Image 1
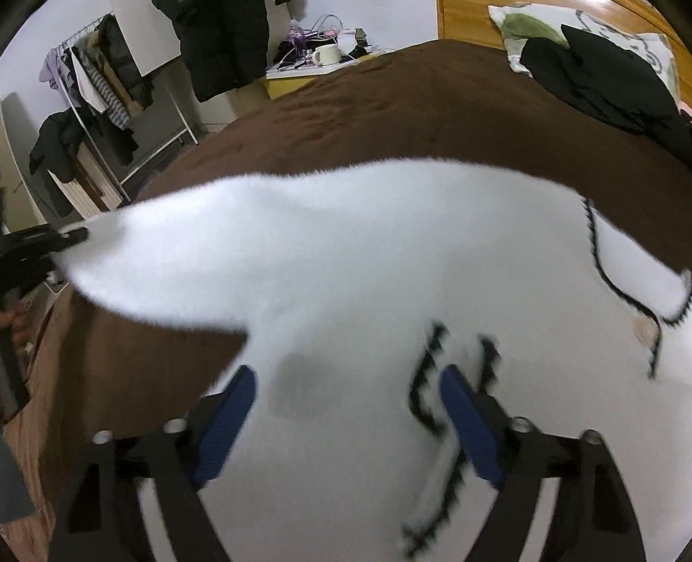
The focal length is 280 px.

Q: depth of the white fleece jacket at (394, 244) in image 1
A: 17.7 centimeters.
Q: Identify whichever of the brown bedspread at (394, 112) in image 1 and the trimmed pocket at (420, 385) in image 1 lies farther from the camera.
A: The brown bedspread.
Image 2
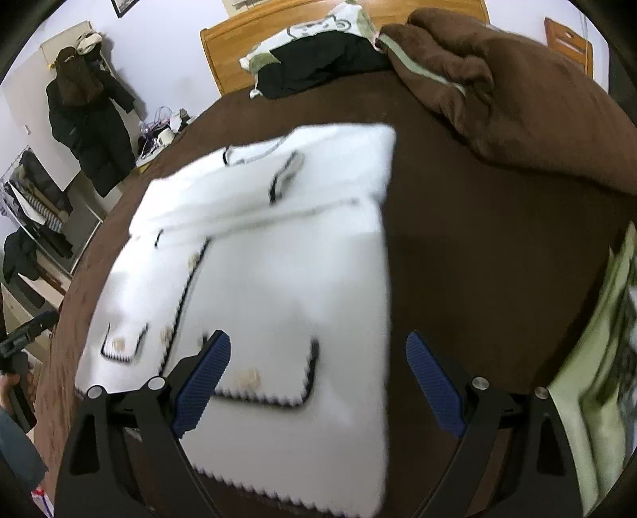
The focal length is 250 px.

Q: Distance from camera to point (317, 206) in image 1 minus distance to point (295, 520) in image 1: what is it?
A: 11.2 centimeters.
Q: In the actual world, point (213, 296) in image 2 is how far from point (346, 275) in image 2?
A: 16.2 centimeters.
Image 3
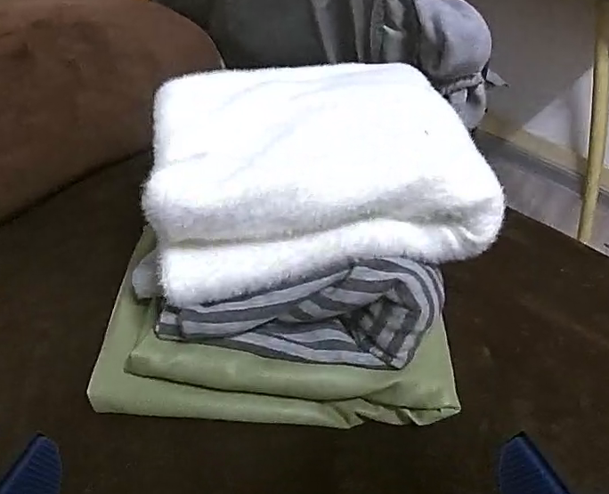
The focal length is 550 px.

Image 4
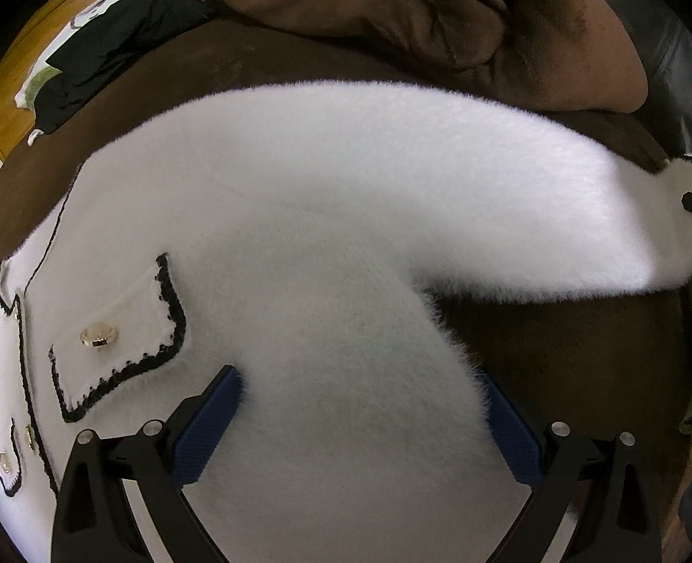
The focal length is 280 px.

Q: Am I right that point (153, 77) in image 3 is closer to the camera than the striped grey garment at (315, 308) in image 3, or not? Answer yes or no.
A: No.
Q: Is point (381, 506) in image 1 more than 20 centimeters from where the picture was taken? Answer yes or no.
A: No.
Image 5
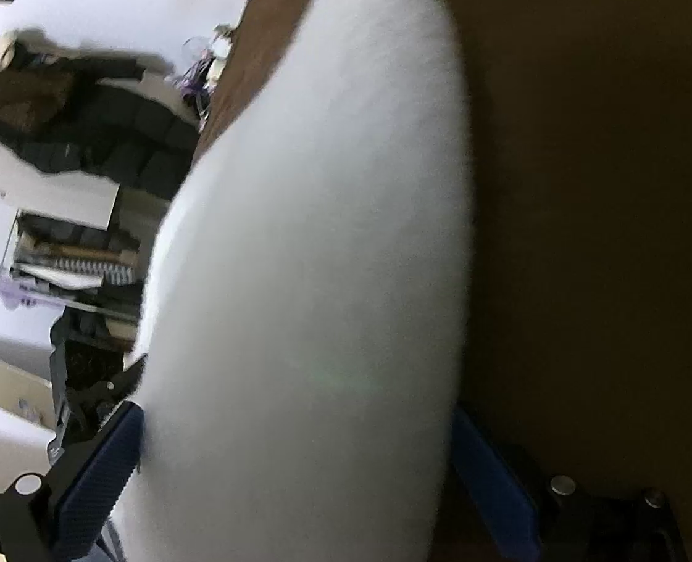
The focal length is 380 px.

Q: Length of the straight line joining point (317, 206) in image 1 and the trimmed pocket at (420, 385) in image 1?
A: 14.7 centimeters.
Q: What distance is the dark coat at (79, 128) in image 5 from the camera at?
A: 112.9 centimeters.
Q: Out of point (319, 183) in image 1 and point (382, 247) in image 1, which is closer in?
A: Point (382, 247) in image 1.
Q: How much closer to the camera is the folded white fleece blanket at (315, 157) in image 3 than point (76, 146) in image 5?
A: 74.0 centimeters.
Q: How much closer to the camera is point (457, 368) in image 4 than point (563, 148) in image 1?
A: 14.9 centimeters.
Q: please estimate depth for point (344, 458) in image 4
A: 9.5 centimeters.
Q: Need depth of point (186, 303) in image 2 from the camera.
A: 28.3 centimeters.
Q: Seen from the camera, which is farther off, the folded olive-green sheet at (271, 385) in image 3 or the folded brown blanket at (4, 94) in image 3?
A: The folded brown blanket.
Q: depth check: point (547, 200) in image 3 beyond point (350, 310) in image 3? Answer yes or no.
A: Yes.
